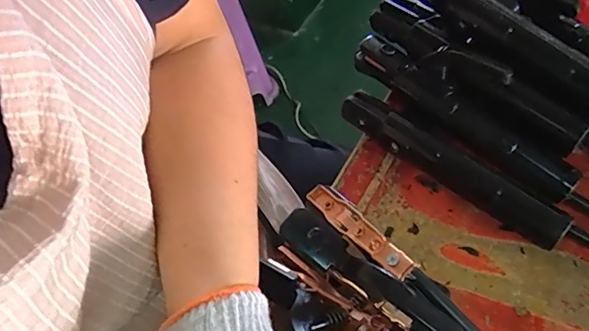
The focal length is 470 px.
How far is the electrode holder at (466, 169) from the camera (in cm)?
36.0
